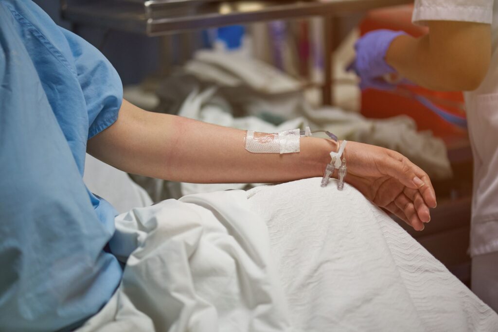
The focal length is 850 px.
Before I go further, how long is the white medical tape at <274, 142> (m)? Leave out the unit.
0.07
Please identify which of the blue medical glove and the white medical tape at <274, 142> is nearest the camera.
white medical tape
